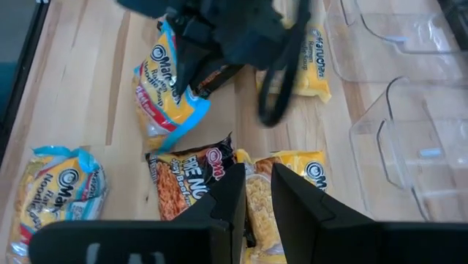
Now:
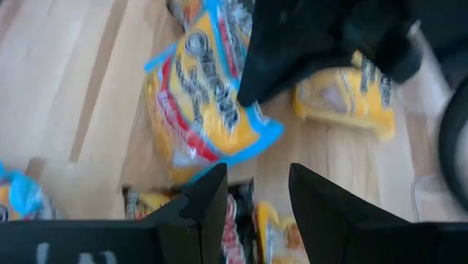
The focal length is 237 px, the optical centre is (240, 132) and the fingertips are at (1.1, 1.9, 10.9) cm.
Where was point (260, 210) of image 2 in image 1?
[238, 155]
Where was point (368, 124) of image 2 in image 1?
[311, 92]
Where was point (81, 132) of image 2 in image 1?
[110, 123]
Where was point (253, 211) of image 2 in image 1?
[233, 156]
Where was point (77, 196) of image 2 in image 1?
[115, 166]
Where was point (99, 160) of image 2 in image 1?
[125, 142]
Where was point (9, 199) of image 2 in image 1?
[78, 164]
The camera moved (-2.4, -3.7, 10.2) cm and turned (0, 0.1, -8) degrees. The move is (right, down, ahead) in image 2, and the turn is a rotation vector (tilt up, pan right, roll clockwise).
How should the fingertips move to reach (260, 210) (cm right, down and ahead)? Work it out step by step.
In image 1: (238, 155)
Lens distortion: small
Without the rotation = (238, 155) rotated by (0, -0.1, 8) degrees = (234, 154)
Shift in y = 154 - 210 = -56 px
Pixels from centre = 154 - 132 = 22 px
Depth = (focal length · move down - pixels from centre · move ahead) / shift = (237 · (-3.7) - 22 · 10.2) / (-56) = (-876.9 - 224.4) / (-56) = -1101.3 / (-56) = 19.7 cm
Right of the camera = (x - centre x) · depth / focal length = (260 - 240) · 19.7 / 237 = 1.7 cm
Down from the camera = (y - centre y) · depth / focal length = (210 - 132) · 19.7 / 237 = 6.5 cm
Offset = (right, down, depth) - fingertips = (1.7, 6.5, 19.7) - (1.1, 1.9, 10.9) = (0.6, 4.6, 8.8) cm
Between the fingers? no
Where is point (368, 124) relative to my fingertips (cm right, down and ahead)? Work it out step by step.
In image 1: (311, 92)
Lens distortion: small
Without the rotation = (311, 92) rotated by (0, -0.1, 8) degrees = (315, 102)
Shift in x = 315 - 368 = -53 px
Pixels from centre = 315 - 240 = 75 px
Depth = (focal length · move right - pixels from centre · move ahead) / shift = (237 · (-2.4) - 75 · 10.2) / (-53) = (-568.8 - 765) / (-53) = -1333.8 / (-53) = 25.2 cm
Right of the camera ≈ 13.8 cm
Down from the camera ≈ -0.9 cm
Offset = (right, down, depth) - fingertips = (13.8, -0.9, 25.2) - (1.1, 1.9, 10.9) = (12.7, -2.8, 14.3) cm
Between the fingers? no
